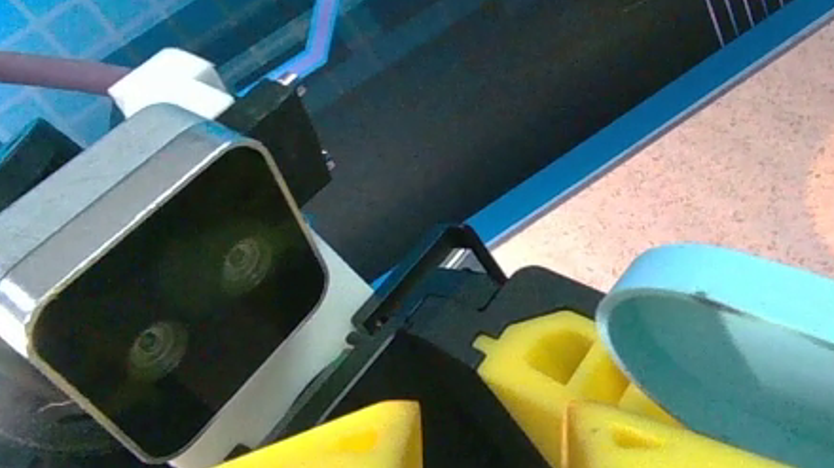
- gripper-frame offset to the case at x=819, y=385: right by 4 cm, up by 1 cm, forward by 0 cm
